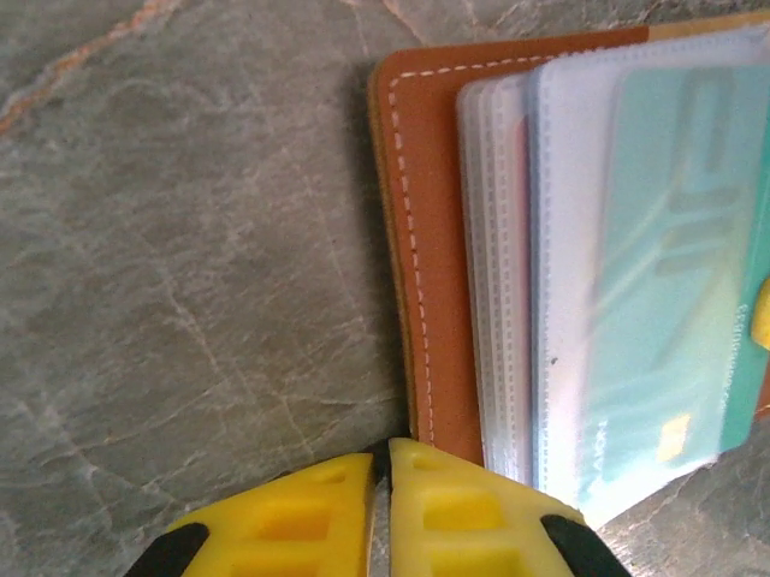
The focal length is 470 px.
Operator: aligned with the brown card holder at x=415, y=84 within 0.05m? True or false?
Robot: False.
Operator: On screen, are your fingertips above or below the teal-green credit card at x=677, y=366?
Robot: Below.
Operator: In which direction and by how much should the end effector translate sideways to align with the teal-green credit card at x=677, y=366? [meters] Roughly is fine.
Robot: right 0.06
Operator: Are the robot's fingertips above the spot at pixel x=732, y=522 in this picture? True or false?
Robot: True.
